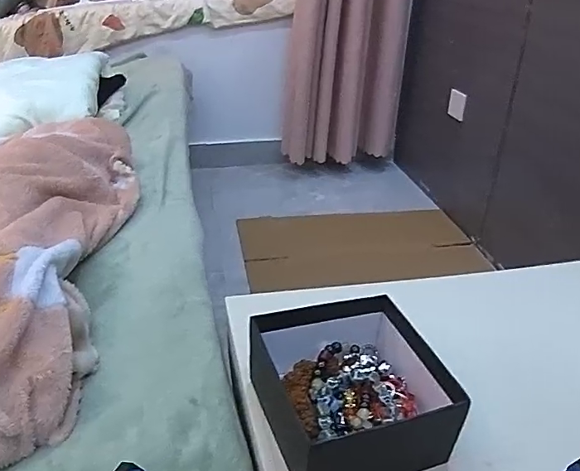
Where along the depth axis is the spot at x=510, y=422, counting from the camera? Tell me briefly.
333 mm from the camera.
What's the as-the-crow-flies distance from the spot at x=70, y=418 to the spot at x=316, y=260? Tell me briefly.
Somewhere around 1088 mm.
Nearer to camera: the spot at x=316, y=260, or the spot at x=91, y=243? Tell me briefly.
The spot at x=91, y=243.
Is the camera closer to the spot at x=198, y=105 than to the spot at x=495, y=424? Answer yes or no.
No
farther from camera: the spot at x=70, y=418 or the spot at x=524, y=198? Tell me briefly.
That would be the spot at x=524, y=198.
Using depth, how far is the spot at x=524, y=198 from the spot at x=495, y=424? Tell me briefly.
1040 mm
